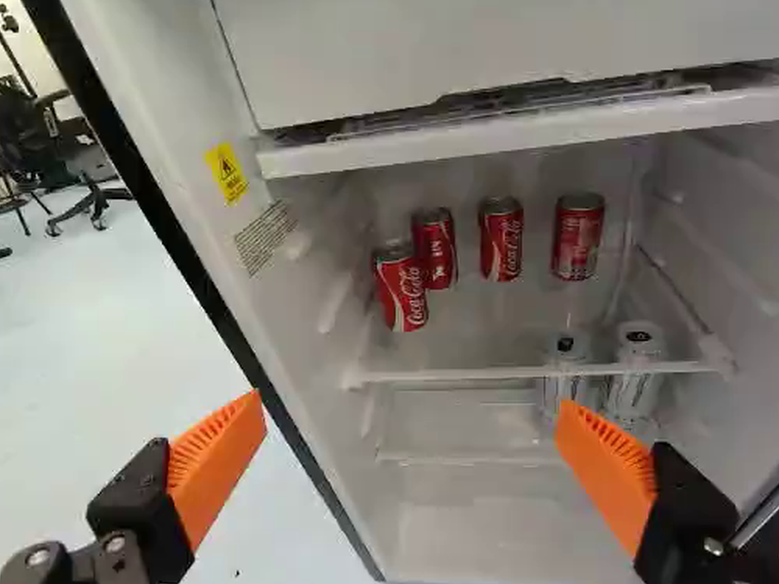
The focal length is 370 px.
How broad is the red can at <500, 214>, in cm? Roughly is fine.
5 centimeters

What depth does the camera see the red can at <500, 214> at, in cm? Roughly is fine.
46 centimeters

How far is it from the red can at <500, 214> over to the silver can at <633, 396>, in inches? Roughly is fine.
11 inches

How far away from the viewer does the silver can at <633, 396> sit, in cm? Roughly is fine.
44 centimeters

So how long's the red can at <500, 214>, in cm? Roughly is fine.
11 centimeters

